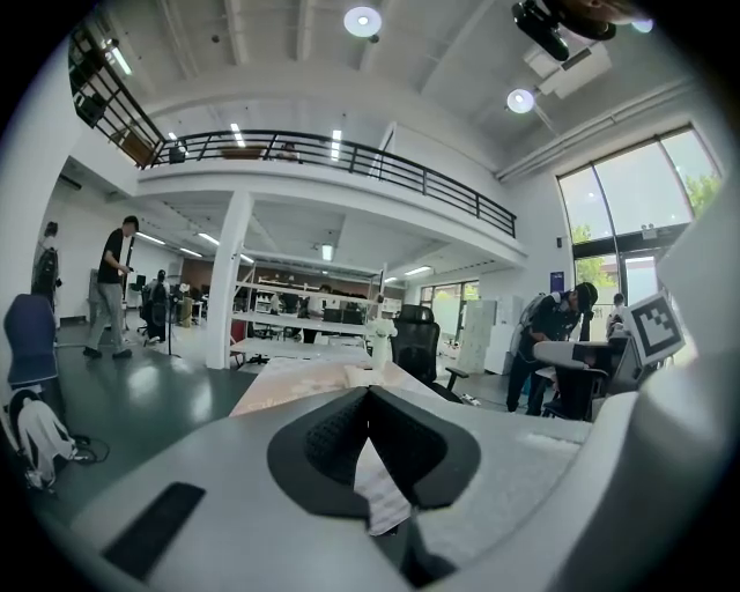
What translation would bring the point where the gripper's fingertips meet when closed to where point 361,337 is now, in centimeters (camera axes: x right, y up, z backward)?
(-11.3, -64.9, -296.2)

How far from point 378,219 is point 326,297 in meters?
1.340

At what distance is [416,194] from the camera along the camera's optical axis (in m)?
2.306

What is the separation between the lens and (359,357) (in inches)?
90.48

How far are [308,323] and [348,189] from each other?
6.270 ft

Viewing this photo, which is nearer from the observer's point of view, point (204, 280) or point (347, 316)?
point (347, 316)

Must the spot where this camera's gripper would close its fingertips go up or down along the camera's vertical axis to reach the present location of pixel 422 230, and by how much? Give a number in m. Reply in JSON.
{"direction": "up", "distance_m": 1.083}

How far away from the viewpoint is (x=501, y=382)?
2525mm

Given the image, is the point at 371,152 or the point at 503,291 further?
the point at 503,291

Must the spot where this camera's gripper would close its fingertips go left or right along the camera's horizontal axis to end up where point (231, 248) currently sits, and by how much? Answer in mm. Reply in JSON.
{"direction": "left", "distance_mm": 1667}

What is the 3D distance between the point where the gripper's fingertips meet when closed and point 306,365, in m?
0.809

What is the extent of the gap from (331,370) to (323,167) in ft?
9.404

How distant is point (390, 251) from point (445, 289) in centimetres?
248.8

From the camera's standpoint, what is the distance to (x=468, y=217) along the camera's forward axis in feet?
8.340

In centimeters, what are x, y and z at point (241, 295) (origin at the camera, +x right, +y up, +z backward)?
(-442.0, 8.5, -537.3)

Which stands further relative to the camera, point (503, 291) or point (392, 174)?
point (503, 291)

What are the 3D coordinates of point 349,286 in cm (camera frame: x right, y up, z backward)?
(-71.7, 47.9, -713.6)

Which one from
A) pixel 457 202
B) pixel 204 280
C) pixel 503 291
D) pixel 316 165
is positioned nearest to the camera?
pixel 316 165

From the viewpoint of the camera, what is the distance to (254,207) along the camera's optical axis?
2.734 meters

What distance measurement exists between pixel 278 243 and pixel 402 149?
393.2 centimetres

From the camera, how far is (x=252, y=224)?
125.31 inches

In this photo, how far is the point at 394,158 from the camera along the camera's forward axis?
251.1cm

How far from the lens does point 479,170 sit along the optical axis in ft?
10.466

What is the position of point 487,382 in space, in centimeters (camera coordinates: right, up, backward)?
(215.1, -151.4, -259.7)

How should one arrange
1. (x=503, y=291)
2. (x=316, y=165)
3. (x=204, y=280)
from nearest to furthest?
(x=316, y=165)
(x=503, y=291)
(x=204, y=280)

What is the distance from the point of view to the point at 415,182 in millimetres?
2606

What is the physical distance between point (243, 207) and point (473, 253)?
4.376 m
